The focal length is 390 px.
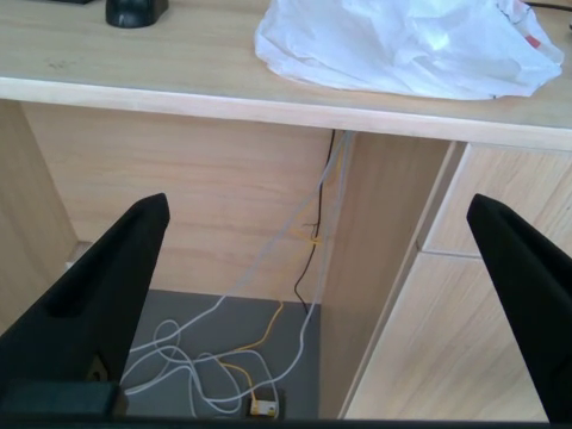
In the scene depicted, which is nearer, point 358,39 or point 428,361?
point 358,39

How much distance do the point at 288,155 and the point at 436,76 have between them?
542 mm

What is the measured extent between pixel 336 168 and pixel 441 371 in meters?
0.425

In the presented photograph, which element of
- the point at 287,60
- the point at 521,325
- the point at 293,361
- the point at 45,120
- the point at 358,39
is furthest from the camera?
the point at 293,361

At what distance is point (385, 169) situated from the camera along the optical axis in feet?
1.610

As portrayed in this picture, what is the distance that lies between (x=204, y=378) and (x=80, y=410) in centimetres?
98.6

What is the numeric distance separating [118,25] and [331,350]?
0.685 metres

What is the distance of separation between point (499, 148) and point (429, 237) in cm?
9.7

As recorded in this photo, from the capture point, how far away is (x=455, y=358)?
47.5 cm

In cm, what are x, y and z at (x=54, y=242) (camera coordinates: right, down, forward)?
(-52.9, 6.4, 90.1)

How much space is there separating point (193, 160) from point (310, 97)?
0.581 meters

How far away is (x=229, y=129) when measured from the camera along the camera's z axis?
0.769 m

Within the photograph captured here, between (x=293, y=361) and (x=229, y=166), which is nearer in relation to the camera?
(x=229, y=166)

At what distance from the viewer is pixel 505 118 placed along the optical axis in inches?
10.74

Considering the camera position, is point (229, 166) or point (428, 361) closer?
point (428, 361)

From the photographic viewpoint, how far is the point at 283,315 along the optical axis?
1069mm

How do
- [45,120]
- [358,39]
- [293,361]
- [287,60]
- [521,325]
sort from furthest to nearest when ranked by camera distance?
[293,361] → [45,120] → [287,60] → [358,39] → [521,325]

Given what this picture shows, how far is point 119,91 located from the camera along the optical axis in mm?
274

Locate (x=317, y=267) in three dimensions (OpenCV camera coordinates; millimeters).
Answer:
(80, 135, 1002)

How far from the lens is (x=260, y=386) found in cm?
94.8

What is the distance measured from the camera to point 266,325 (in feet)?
3.439

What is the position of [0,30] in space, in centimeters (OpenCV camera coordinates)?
(-24.7, -15.9, 34.4)

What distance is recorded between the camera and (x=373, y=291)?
1.624ft
